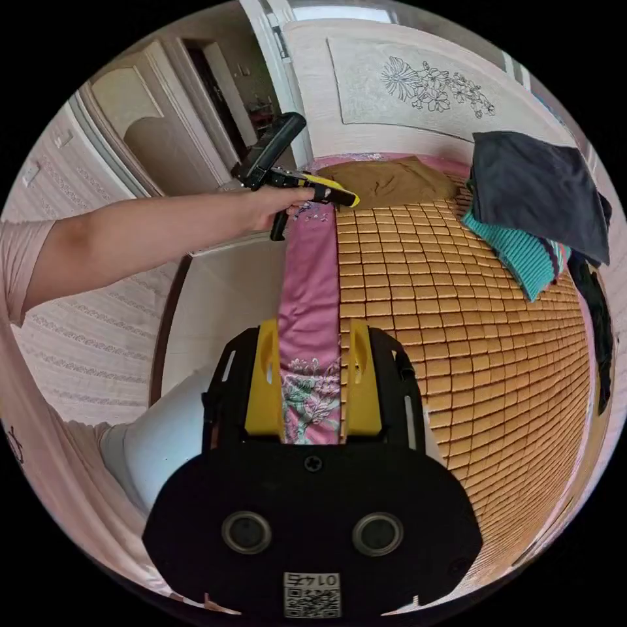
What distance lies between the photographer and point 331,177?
1.386 ft

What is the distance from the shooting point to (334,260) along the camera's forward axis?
0.38 meters
